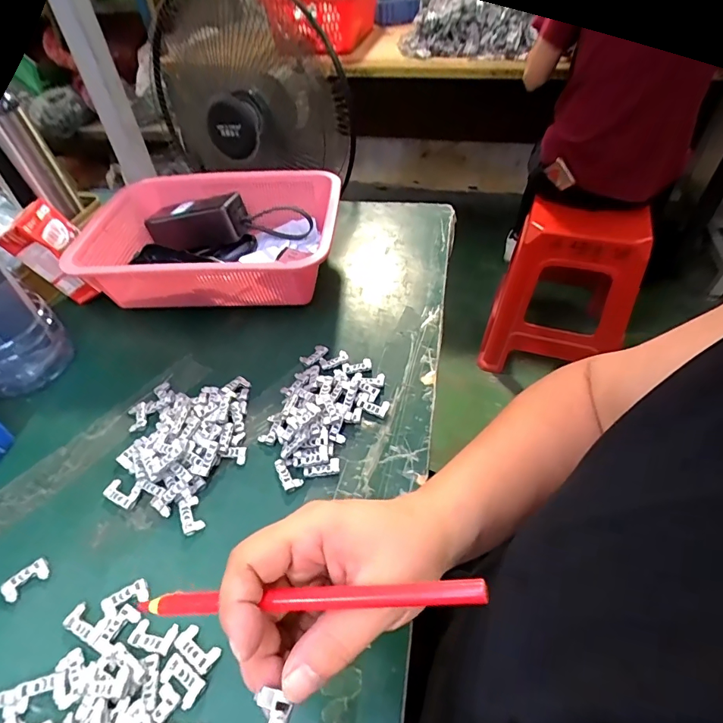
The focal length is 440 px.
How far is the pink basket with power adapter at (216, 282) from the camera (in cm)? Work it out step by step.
Opposite edges: (67, 247), (331, 244)
Actual size across the view ≈ 34.3 cm
Apparent size = √((331 − 67)² + (247 − 244)²) = 264 px
Distance = focal length × actual size ÷ apparent size = 440 × 34.3 ÷ 264 = 57.2 cm
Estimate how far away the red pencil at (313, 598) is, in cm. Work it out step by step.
Opposite edges: (137, 607), (486, 592)
Actual size across the view ≈ 15.5 cm
Apparent size = √((486 − 137)² + (607 − 592)²) = 349 px
Distance = focal length × actual size ÷ apparent size = 440 × 15.5 ÷ 349 = 19.5 cm
